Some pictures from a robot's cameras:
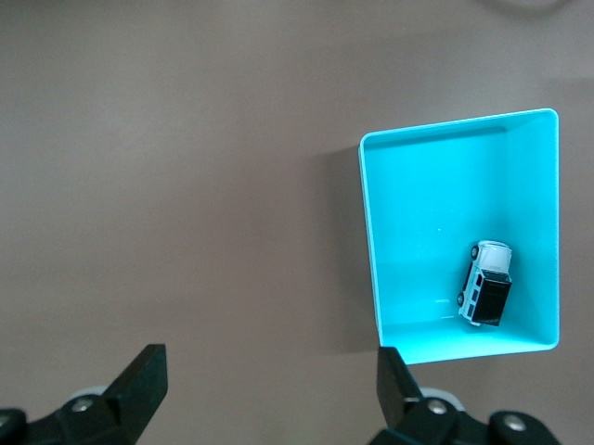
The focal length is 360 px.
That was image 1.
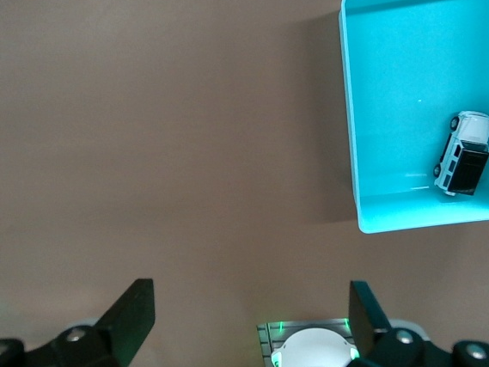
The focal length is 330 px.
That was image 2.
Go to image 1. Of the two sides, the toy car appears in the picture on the right.
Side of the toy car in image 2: right.
